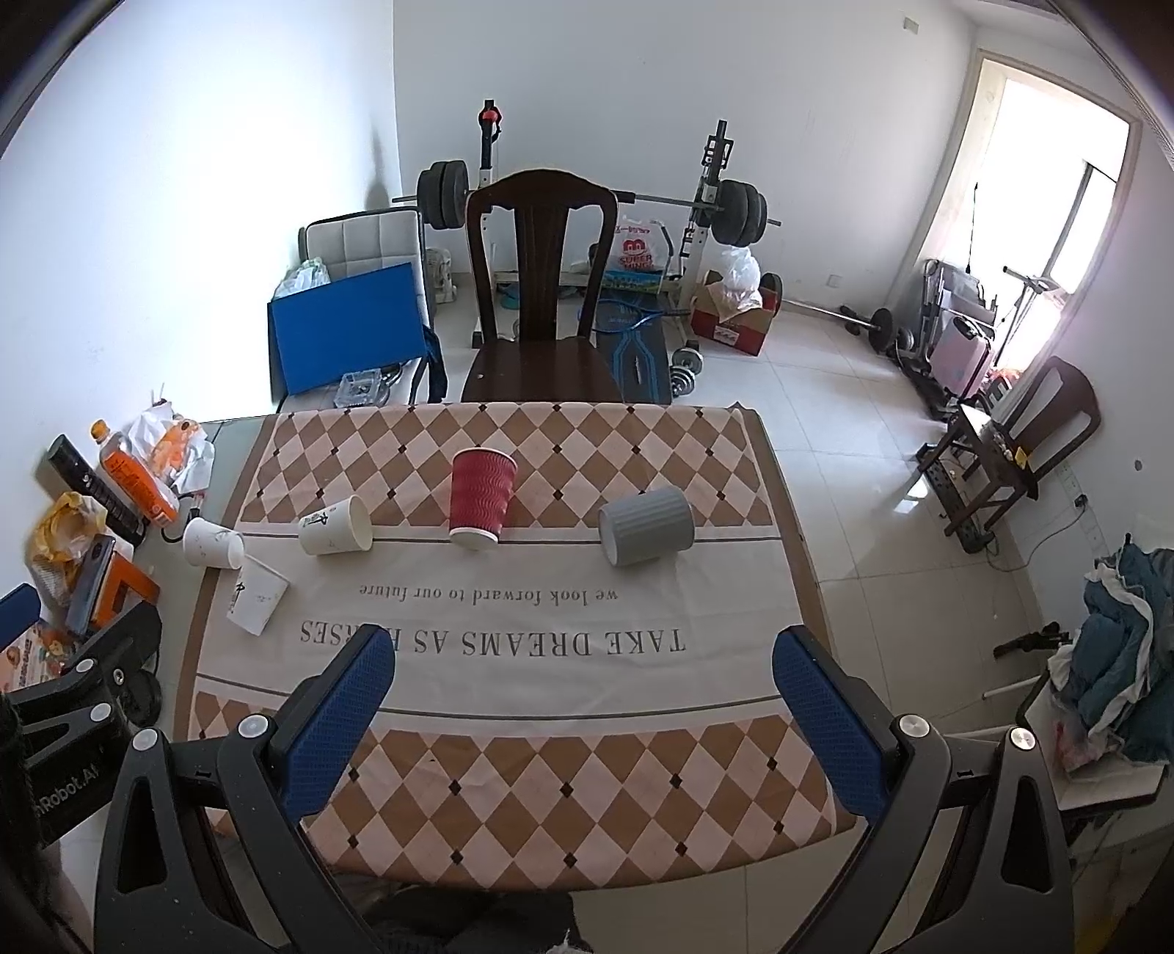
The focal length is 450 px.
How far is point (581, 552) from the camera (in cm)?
58.4
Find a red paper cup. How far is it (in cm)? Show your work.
Pixel: (483, 472)
Edges: (479, 549), (486, 448)
Size in pixels = √((486 − 479)² + (549 − 448)²) = 101 px
Actual size ≈ 12.7 cm
Distance = focal length × actual size / size in pixels = 450 × 12.7 / 101 = 56.6 cm
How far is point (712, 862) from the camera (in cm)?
36.5
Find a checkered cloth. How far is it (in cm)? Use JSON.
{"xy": [569, 813], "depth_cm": 39.8}
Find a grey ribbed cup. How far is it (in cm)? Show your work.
Pixel: (642, 528)
Edges: (637, 495), (655, 557)
Size in pixels = √((655 − 637)² + (557 − 495)²) = 65 px
Actual size ≈ 7.8 cm
Distance = focal length × actual size / size in pixels = 450 × 7.8 / 65 = 54.0 cm
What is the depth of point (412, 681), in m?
0.468
